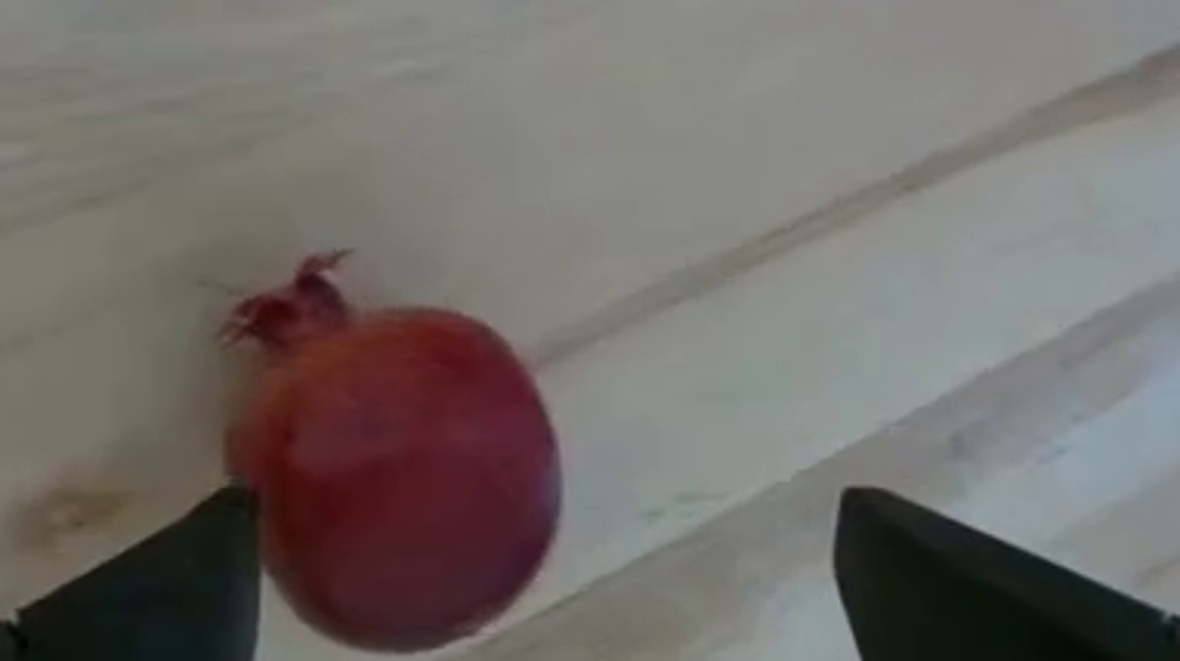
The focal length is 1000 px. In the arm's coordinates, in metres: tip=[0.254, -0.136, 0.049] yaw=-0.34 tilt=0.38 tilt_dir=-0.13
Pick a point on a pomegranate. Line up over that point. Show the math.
Pomegranate: pixel (393, 433)
Where the gripper would land: (482, 467)
Gap right in the picture ≈ -0.011 m
Gap up in the picture ≈ 0.006 m
Picture right, in the arm's axes = (cos(yaw), sin(yaw)) = (cos(-0.34), sin(-0.34)) = (0.943, -0.333)
Picture up, in the arm's axes = (-sin(yaw), cos(yaw)) = (0.333, 0.943)
Move = gap right × picture right + gap up × picture up = -0.011 × (0.943, -0.333) + 0.006 × (0.333, 0.943) = (-0.008, 0.009) m
New position = tip + move = (0.254, -0.136) + (-0.008, 0.009) = (0.246, -0.127) m
Length of the move = √((-0.008)² + 0.009²) = 0.012 m
Lined up to begin with (within 0.02 m)? 0.012 < 0.02, so yes
